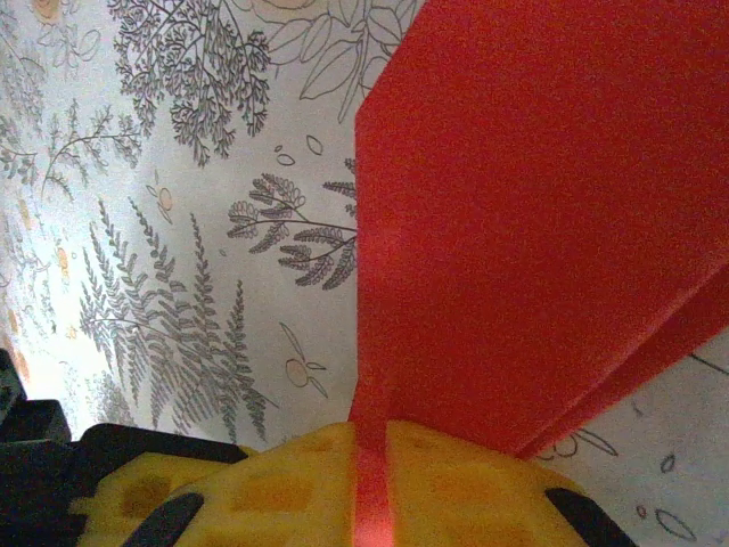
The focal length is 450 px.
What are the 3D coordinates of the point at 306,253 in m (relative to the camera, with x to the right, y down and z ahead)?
(-0.014, -0.005, 0.105)

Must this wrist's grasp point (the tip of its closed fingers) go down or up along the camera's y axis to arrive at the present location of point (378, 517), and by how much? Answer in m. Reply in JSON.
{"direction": "down", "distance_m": 0.018}

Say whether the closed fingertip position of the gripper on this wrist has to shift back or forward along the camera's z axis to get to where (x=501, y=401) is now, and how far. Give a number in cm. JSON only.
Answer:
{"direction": "back", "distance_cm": 2.1}

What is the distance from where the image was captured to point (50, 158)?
209 mm

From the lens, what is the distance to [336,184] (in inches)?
3.71

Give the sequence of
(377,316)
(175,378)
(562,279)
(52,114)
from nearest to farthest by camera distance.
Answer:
(562,279) < (377,316) < (175,378) < (52,114)

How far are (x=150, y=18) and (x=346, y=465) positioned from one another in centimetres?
13.3

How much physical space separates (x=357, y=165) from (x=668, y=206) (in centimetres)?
5.4

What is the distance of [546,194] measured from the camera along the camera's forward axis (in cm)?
6.1

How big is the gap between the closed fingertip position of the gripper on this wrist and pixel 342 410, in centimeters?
1.7

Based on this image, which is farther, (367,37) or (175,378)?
(175,378)

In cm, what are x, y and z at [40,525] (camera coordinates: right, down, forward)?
(-6.3, 4.9, 8.5)

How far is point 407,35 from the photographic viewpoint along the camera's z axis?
7.5 cm

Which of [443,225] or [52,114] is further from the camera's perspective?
[52,114]

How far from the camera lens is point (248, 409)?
137 mm

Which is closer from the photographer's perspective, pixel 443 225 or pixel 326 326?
pixel 443 225

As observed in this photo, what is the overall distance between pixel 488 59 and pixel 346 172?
0.122ft

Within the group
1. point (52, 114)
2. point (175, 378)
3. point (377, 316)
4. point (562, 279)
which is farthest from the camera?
point (52, 114)

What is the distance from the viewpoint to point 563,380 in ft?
0.217

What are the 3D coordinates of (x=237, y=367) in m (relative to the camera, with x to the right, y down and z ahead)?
(-0.040, 0.029, 0.136)

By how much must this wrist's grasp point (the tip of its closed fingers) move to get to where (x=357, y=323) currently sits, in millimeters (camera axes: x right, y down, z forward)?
(-4, -25, 6)

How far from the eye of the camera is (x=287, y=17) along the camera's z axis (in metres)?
0.093

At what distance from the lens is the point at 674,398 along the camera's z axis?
0.202 feet

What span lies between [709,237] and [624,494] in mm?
42

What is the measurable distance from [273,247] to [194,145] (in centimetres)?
4.2

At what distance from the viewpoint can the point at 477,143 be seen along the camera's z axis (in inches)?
2.59

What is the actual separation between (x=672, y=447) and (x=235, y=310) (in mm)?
107
